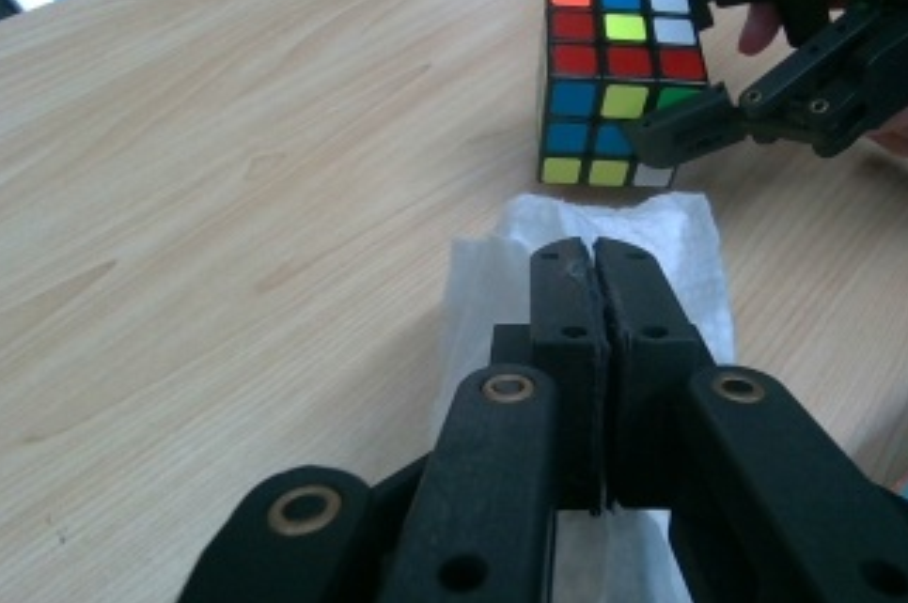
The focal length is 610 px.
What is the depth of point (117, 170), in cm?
28.0
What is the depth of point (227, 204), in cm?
27.1
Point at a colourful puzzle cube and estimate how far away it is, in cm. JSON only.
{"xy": [624, 57], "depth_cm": 21.2}
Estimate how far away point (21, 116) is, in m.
0.296
